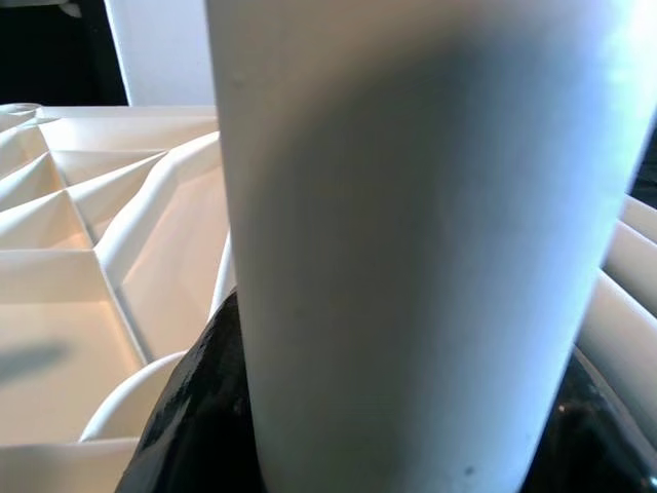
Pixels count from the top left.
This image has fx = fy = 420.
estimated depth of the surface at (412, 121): 1.7 inches.
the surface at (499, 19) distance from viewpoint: 1.6 inches.
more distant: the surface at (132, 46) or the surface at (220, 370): The surface at (132, 46).
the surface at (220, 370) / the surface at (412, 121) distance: 1.7 inches.
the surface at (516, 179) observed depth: 1.8 inches.
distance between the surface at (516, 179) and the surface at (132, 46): 25.6 inches.
